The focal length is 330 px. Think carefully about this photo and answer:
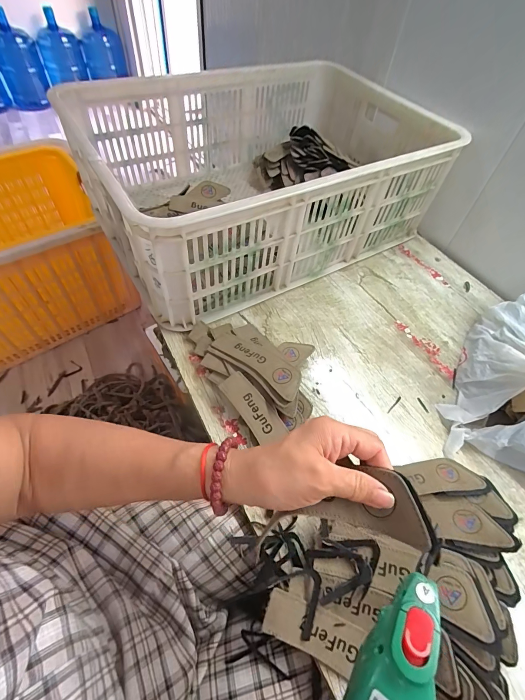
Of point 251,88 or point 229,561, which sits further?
point 251,88

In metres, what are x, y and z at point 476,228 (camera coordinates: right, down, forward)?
(0.432, -0.246, 0.657)

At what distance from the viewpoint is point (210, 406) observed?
0.449m

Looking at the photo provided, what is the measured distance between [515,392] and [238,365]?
14.28 inches

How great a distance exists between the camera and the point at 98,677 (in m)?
0.212

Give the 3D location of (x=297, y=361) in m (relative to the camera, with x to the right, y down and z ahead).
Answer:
(0.052, 0.017, 0.485)

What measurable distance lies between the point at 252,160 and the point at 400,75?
15.01 inches

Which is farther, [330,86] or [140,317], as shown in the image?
[140,317]

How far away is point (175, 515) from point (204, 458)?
0.180 metres

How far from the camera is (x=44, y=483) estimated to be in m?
0.265

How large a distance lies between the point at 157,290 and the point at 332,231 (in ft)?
1.001

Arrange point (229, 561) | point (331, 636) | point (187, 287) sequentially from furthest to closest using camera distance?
1. point (187, 287)
2. point (229, 561)
3. point (331, 636)

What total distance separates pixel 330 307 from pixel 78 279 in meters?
0.860

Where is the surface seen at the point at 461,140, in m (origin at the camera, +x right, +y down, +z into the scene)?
(0.351, -0.368, 0.573)

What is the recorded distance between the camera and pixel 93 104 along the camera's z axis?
594 mm

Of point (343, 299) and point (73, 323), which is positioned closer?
point (343, 299)

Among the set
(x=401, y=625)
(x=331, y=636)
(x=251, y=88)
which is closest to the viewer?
(x=401, y=625)

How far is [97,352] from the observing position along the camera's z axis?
118.3 centimetres

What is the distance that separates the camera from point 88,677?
0.660 feet

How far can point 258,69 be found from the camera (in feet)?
2.332

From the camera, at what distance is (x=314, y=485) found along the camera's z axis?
8.49 inches

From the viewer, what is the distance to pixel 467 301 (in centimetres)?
62.6

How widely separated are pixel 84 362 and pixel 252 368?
935 mm
